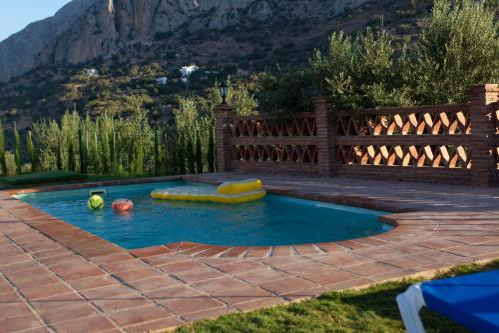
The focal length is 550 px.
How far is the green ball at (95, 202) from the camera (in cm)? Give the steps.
Endpoints: (87, 202), (104, 202)
Actual size ≈ 32.3 cm
Apparent size = 104 - 87 = 17 px
Depth = focal length · actual size / apparent size = 550 · 32.3 / 17 = 1045.0 cm
